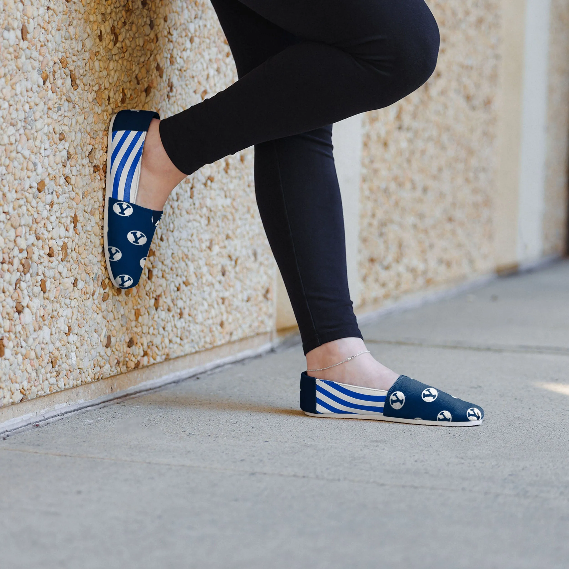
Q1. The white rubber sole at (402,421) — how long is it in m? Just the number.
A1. 0.24

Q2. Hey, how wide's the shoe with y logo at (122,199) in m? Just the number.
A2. 0.08

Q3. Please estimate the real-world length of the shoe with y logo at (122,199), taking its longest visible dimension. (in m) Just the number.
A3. 0.25

